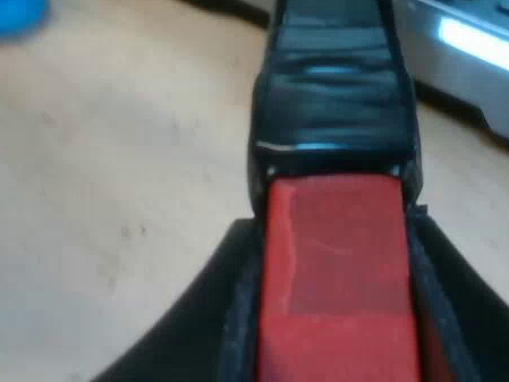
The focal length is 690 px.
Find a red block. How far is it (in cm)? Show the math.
Position in the image: (337, 316)
Edge pixels: (263, 278), (408, 278)
Apparent size = 408 - 263 = 145 px
True size: about 2.0 cm
Distance = focal length * true size / apparent size = 690 * 2.0 / 145 = 9.5 cm
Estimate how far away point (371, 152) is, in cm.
10.4
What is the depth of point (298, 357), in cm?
8.8
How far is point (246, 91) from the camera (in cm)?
35.5
